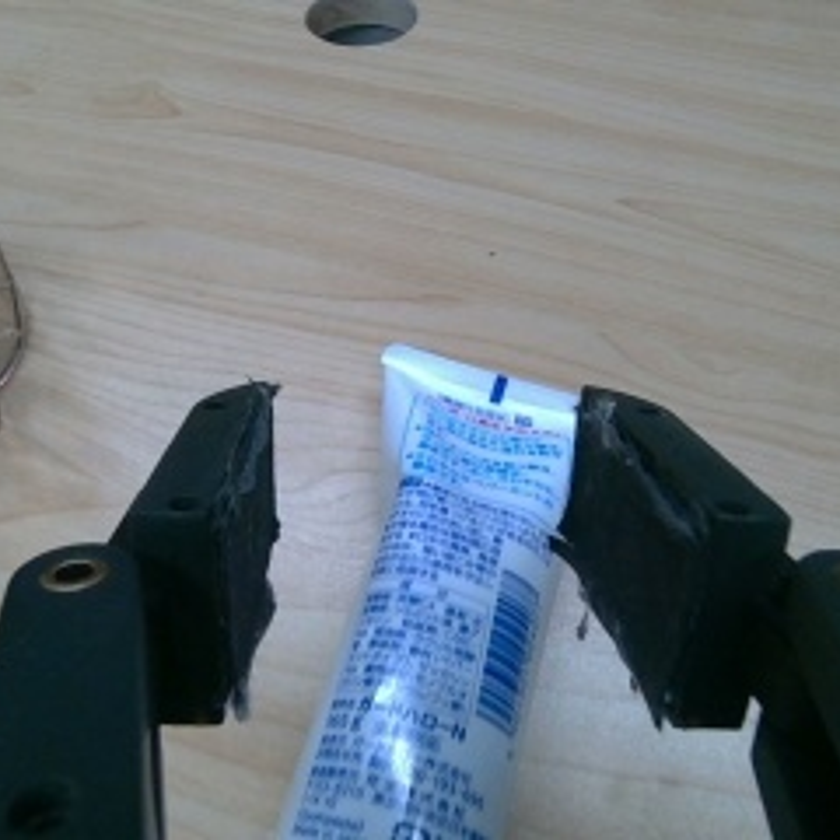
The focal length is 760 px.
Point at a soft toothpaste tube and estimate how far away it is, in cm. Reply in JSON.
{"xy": [407, 761], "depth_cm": 12.9}
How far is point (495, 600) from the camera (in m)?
0.151
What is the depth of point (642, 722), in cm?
16.6
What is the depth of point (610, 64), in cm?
30.7
